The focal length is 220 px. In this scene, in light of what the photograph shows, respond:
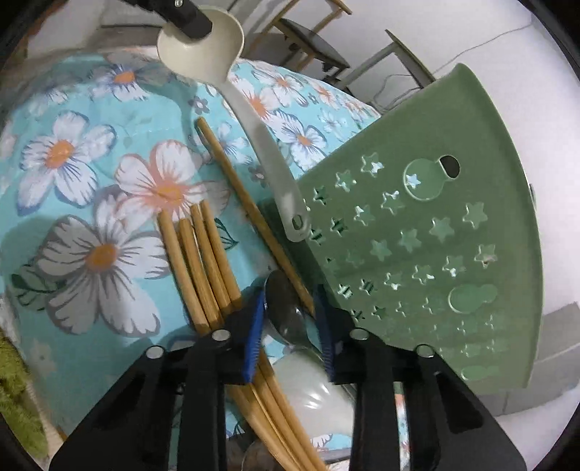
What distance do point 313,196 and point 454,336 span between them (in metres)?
0.122

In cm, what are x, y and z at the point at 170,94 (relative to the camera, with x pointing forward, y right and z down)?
(12.4, -8.8, -10.9)

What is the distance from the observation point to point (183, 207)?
0.116 metres

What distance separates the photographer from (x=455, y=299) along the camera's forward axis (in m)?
0.092

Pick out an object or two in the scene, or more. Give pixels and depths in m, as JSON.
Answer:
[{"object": "green star-pierced holder", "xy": [428, 236], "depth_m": 0.095}, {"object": "single chopstick", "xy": [250, 214], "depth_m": 0.139}, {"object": "metal spoon", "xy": [286, 312], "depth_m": 0.124}, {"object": "white spoon", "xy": [312, 391], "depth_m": 0.126}]

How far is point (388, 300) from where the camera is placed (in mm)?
126

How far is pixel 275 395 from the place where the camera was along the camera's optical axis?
99 mm

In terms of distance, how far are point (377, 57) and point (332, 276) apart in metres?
1.078

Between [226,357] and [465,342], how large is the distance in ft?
0.428

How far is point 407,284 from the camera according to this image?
0.114 meters

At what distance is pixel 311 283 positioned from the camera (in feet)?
0.494

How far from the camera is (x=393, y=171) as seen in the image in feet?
0.308

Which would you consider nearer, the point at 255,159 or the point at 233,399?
the point at 233,399

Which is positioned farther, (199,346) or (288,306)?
(288,306)

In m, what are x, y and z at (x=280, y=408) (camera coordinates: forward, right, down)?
(0.095, -0.004, 0.092)

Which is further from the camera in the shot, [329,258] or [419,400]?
[329,258]

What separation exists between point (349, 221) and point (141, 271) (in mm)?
112

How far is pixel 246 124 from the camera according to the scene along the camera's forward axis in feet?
0.405
